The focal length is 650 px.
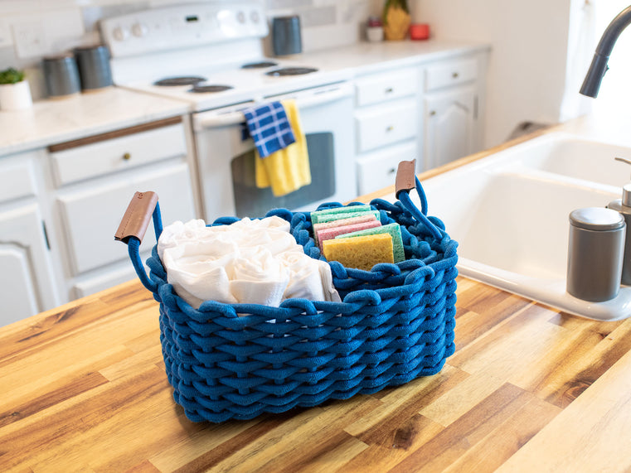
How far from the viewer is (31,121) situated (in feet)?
7.29

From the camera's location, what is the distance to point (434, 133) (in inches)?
129

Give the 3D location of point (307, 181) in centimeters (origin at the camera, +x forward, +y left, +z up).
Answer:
(260, 3, 22)

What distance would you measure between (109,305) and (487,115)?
9.07 feet

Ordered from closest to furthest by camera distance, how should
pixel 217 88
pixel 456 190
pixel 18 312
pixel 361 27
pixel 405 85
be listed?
1. pixel 456 190
2. pixel 18 312
3. pixel 217 88
4. pixel 405 85
5. pixel 361 27

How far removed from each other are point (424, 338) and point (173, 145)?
1701 millimetres

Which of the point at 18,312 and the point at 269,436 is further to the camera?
the point at 18,312

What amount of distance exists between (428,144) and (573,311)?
7.78 feet

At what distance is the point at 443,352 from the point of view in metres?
0.81

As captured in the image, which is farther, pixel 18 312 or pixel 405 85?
pixel 405 85

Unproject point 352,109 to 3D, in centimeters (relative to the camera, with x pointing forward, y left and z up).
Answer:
(281, -16, 55)

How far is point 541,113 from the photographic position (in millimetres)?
3125

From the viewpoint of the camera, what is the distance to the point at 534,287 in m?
1.03

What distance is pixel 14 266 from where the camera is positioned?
2057mm

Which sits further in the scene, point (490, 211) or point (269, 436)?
point (490, 211)

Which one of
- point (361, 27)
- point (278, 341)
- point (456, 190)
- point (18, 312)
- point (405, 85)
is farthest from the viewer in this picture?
point (361, 27)

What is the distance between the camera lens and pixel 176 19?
111 inches

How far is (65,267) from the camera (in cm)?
219

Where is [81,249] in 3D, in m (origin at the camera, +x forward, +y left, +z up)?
(2.18, 0.78, -0.04)

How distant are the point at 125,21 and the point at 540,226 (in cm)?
190

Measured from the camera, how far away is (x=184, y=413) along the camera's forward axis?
0.78m

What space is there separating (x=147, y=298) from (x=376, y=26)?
287 cm

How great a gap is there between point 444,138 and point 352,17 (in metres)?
0.86
